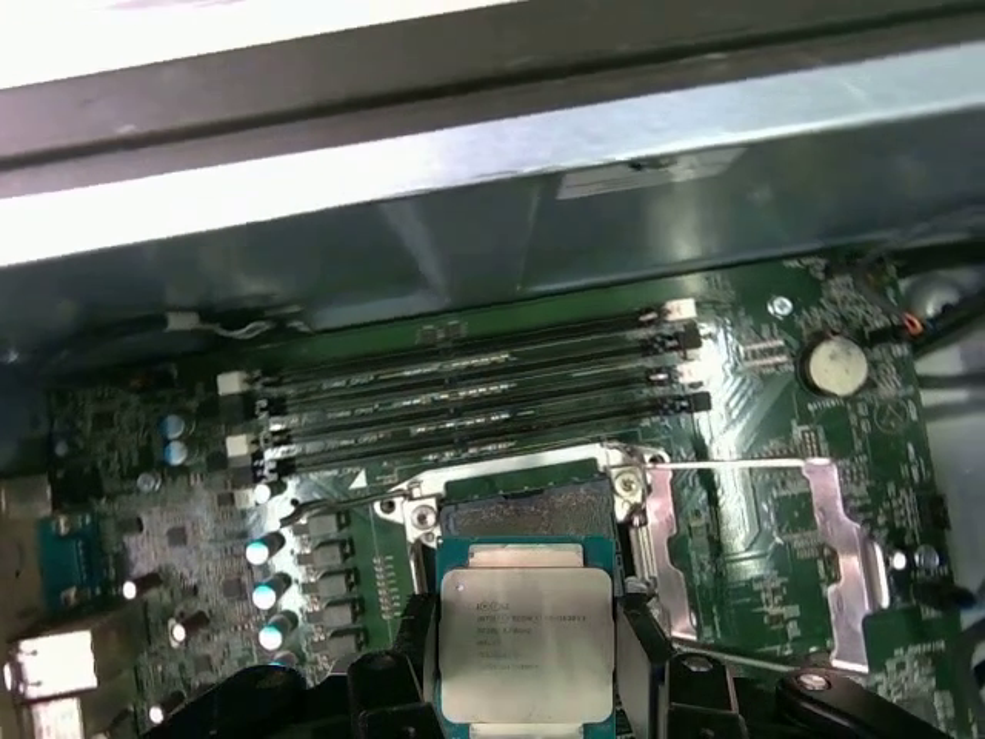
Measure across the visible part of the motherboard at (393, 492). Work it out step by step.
Physical size ~ 29.6 cm
Edge pixels: (52, 489), (940, 497)
Size in pixels = sqrt((940 - 52)**2 + (497 - 489)**2) = 888 px
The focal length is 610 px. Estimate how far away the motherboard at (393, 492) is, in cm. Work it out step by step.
Depth = focal length * physical size / size in pixels = 610 * 29.6 / 888 = 20.3 cm
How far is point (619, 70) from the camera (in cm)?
6.4
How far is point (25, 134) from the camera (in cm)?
6.4
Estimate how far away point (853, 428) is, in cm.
21.3
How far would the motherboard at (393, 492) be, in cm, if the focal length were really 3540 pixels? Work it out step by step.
Depth = focal length * physical size / size in pixels = 3540 * 29.6 / 888 = 118.0 cm
